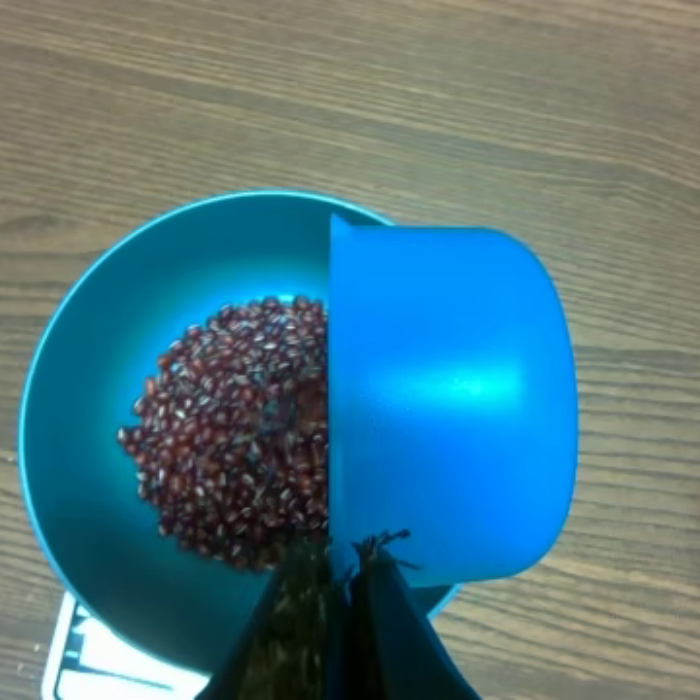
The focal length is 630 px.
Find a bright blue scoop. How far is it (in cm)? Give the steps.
Position in the image: (452, 370)
Edges: (329, 402), (576, 402)
Size in the image = 576 − 329 = 247 px
True size ≈ 4.3 cm
Depth = focal length × true size / size in the image = 630 × 4.3 / 247 = 11.0 cm
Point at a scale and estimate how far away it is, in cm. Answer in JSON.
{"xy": [98, 667], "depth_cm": 27.3}
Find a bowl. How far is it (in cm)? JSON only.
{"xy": [236, 249], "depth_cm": 25.6}
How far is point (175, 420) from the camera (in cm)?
26.4
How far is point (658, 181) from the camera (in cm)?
35.7
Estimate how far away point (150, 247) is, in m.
0.229
